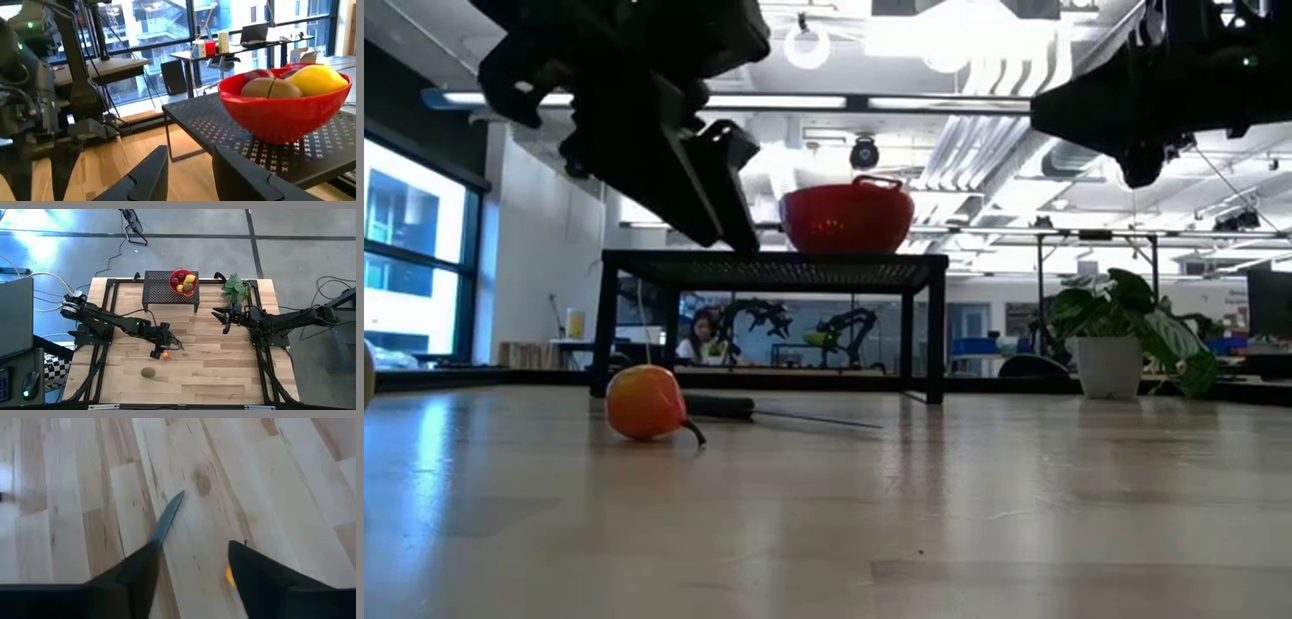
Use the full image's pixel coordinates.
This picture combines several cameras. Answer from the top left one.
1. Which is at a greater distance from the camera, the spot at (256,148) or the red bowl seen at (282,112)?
the spot at (256,148)
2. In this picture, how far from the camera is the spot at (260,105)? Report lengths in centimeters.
approximately 23.8 cm
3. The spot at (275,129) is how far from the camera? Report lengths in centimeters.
approximately 25.8 cm
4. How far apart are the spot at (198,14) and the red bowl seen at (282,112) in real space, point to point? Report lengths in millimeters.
approximately 3720 mm
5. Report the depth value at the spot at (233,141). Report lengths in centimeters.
approximately 31.3 cm
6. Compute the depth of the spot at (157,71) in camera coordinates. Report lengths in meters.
approximately 3.775 m
